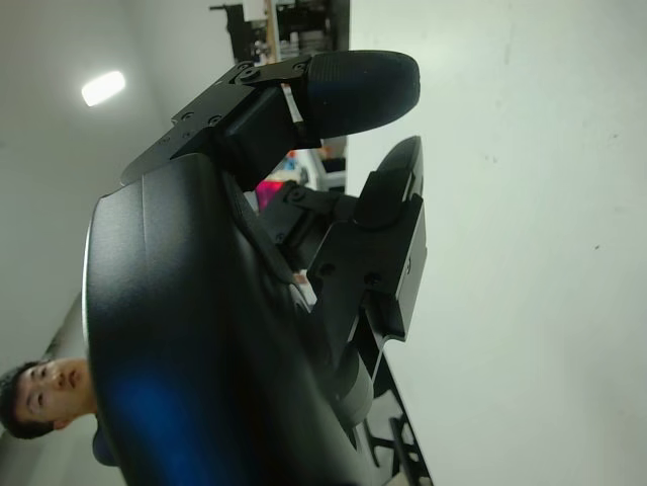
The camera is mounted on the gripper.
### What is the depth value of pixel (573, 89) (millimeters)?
About 165 mm.

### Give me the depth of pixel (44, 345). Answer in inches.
About 95.8 in from the camera.

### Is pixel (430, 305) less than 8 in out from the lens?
no

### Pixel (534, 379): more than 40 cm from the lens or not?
no

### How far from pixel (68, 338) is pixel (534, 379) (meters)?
I'd say 3.340 m.

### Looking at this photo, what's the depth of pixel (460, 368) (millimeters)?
I'd say 354 mm.

